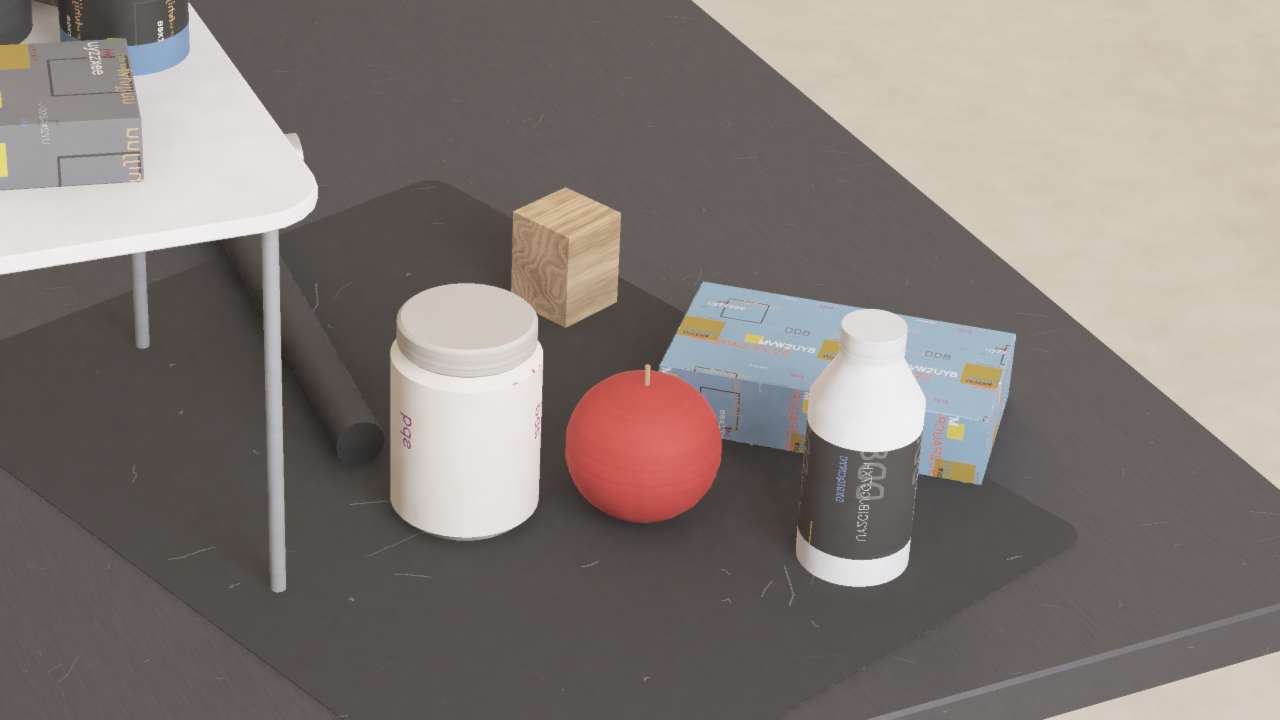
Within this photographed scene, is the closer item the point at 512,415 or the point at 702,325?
the point at 512,415

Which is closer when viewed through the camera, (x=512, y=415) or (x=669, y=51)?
(x=512, y=415)

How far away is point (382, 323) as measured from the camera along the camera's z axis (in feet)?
5.105

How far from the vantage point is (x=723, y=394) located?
1457 millimetres

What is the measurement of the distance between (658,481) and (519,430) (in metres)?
0.069

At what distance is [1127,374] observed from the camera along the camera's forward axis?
1546 millimetres

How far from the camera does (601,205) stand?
1.564 m

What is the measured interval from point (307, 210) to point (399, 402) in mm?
156

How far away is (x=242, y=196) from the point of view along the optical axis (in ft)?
4.019

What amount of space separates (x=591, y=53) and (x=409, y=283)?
1.059 ft

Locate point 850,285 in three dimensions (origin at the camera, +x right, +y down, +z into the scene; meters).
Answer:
(0.116, -0.041, 1.616)

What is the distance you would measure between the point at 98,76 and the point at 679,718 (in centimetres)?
37.3

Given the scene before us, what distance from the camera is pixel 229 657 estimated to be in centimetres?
129.8

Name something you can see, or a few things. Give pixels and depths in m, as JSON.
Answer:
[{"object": "bottle", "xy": [861, 456], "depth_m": 1.329}, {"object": "block", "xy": [566, 256], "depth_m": 1.538}]

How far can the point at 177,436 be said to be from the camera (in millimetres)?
1451

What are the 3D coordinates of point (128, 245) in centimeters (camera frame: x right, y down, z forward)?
(-20.9, -4.7, 119.1)

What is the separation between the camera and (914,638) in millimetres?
1334
